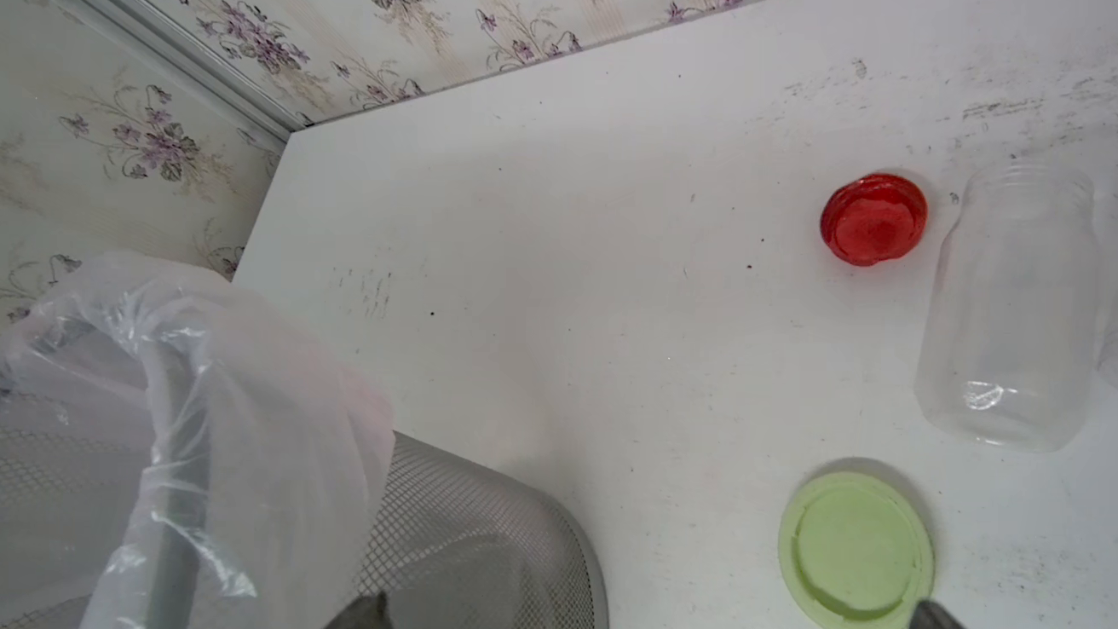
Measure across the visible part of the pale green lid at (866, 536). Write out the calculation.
Actual size ~ 7.9 cm
Opposite edges: (811, 617), (898, 492)
Size in pixels = sqrt((898 - 811)**2 + (617 - 492)**2) = 152 px
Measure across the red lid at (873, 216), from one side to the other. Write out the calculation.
Actual size ~ 5.5 cm
Opposite edges: (863, 178), (885, 259)
Size in pixels = sqrt((885 - 863)**2 + (259 - 178)**2) = 84 px
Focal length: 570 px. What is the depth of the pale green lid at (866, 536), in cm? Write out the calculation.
Distance from the camera = focal length * actual size / size in pixels = 570 * 7.9 / 152 = 29.6 cm
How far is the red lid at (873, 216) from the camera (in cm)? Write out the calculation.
Distance from the camera = focal length * actual size / size in pixels = 570 * 5.5 / 84 = 37.3 cm
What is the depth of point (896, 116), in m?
0.411
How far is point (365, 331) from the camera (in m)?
0.575
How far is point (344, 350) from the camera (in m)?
0.576
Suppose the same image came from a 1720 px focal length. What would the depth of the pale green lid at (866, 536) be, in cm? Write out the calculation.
Distance from the camera = focal length * actual size / size in pixels = 1720 * 7.9 / 152 = 89.4 cm
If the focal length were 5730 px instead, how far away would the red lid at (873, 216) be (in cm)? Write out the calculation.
Distance from the camera = focal length * actual size / size in pixels = 5730 * 5.5 / 84 = 375.2 cm
